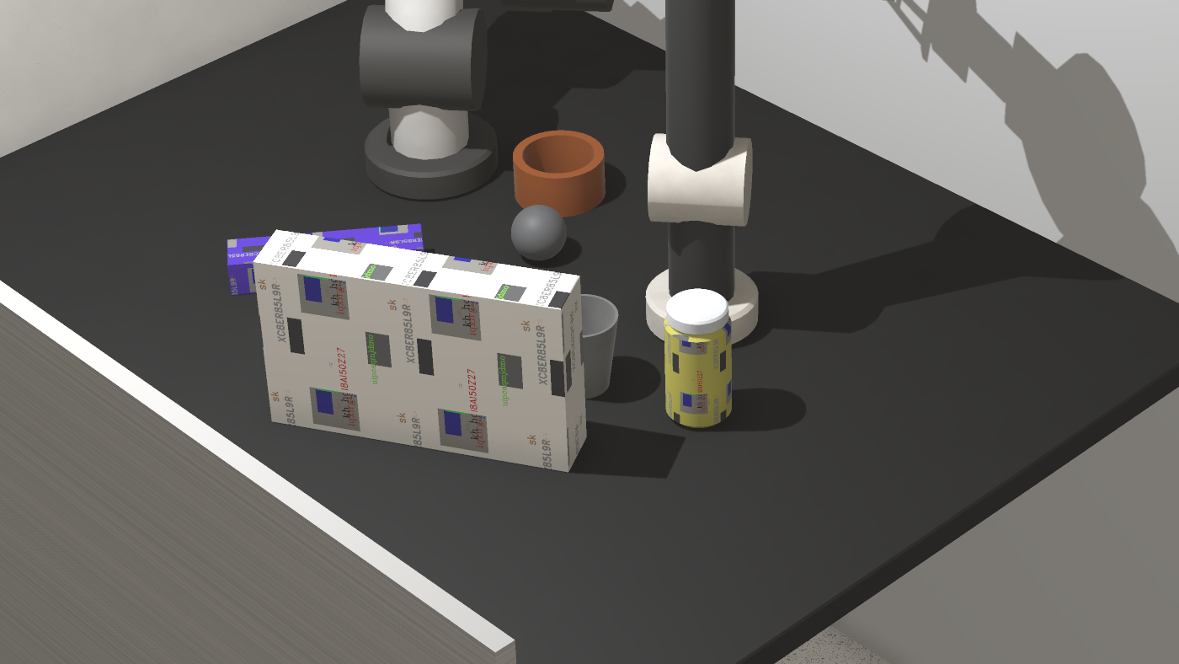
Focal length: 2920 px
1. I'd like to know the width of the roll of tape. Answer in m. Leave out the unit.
0.09
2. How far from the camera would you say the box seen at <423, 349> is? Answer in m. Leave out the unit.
2.66
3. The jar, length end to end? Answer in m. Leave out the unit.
0.13
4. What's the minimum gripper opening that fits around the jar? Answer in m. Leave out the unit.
0.06
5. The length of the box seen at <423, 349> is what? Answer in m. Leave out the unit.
0.31
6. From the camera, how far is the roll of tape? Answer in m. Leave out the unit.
3.11
